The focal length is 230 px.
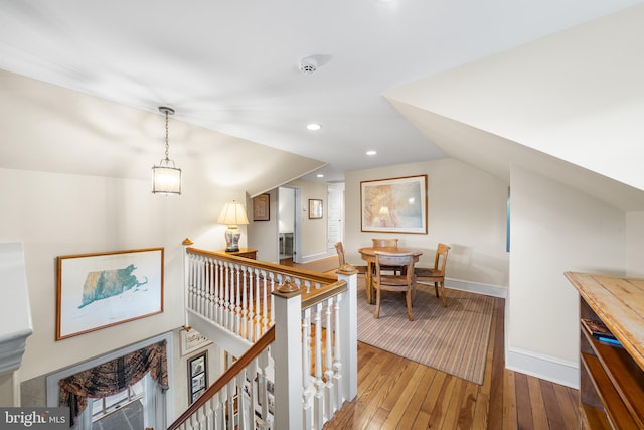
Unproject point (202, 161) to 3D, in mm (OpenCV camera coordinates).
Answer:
(-1559, -697, 3070)

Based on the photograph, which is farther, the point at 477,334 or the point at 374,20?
the point at 477,334

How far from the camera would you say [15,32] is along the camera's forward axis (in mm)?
1232

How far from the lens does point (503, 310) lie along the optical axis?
321 cm

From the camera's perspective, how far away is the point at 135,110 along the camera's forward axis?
2.12 metres

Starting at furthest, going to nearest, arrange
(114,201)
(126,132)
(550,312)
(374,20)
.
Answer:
(114,201) > (126,132) > (550,312) > (374,20)

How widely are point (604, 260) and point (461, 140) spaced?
137 centimetres

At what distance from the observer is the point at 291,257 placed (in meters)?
6.78

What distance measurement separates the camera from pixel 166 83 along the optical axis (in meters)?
1.71

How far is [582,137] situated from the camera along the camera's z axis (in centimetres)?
118

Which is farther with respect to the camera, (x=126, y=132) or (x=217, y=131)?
(x=217, y=131)

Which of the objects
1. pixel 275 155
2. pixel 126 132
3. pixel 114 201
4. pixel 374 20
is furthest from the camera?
pixel 275 155

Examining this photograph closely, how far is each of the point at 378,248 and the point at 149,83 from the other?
3.59 metres

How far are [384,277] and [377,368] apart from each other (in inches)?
48.5

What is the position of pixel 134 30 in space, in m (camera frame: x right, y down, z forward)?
(-0.97, -0.95, 1.21)

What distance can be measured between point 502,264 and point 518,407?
2.53 meters

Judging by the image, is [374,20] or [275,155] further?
[275,155]

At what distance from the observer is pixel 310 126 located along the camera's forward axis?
2572 millimetres

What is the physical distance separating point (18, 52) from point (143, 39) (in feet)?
2.71

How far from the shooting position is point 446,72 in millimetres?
1546

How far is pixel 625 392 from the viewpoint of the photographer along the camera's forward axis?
3.01 feet

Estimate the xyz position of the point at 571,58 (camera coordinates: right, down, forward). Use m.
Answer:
(1.26, -0.79, 1.19)

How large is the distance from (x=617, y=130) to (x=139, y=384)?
5.31 metres
